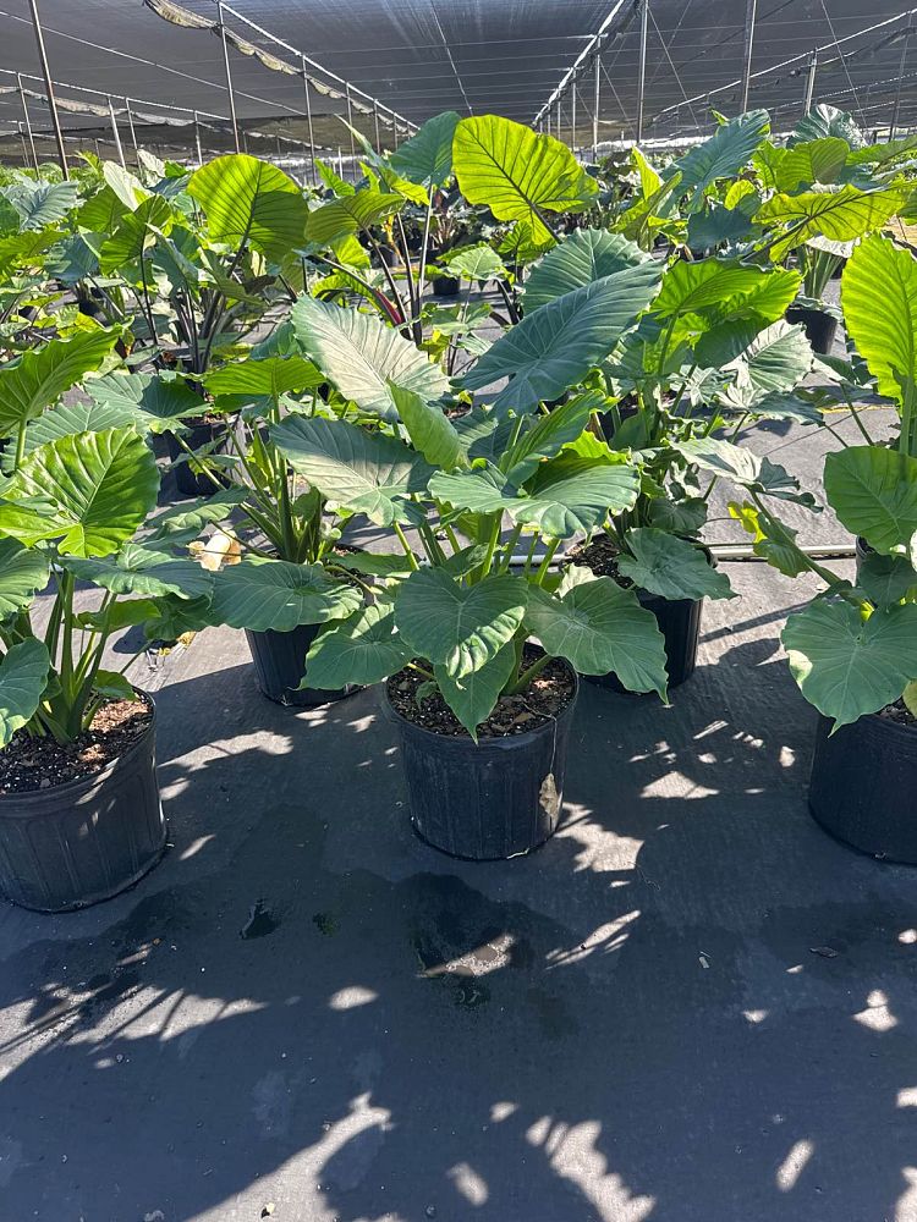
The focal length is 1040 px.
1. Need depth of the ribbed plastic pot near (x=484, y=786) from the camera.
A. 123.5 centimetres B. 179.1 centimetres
B.
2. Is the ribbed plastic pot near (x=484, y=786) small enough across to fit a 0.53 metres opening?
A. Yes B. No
A.
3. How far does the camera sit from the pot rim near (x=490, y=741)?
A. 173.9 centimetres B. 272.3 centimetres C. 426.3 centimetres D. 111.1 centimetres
A.
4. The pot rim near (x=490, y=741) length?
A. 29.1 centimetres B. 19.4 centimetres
A.
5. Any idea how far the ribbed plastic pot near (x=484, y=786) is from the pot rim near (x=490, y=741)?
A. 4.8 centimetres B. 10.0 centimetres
B.
